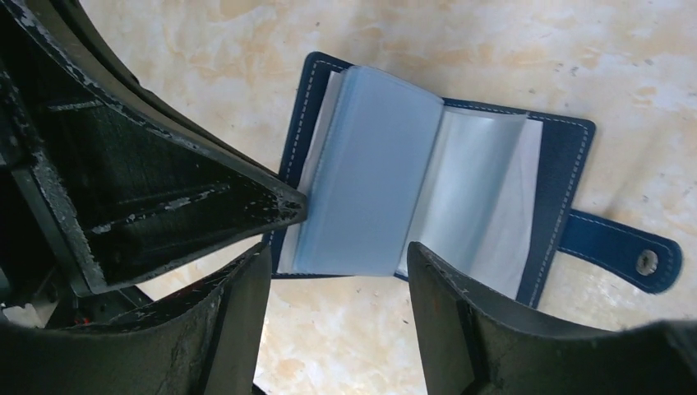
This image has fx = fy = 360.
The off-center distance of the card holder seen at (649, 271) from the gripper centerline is 13.4 centimetres to the right.
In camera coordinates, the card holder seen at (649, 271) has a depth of 15.1 centimetres.
